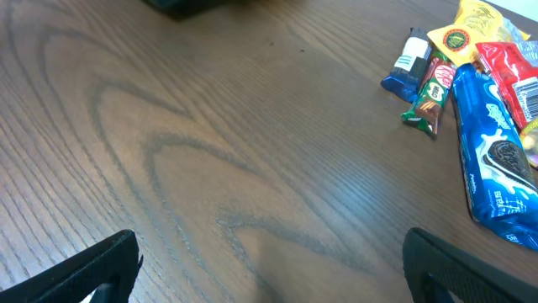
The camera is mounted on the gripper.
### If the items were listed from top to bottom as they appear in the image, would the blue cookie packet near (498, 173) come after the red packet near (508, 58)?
yes

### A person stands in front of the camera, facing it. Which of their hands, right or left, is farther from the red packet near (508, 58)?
right

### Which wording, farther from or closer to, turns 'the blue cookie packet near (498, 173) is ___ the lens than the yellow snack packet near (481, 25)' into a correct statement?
closer to

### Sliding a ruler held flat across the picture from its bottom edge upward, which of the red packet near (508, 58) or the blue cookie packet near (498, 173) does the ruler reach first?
the blue cookie packet

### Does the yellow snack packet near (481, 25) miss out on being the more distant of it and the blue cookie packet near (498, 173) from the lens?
no

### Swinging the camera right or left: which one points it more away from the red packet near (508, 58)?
left

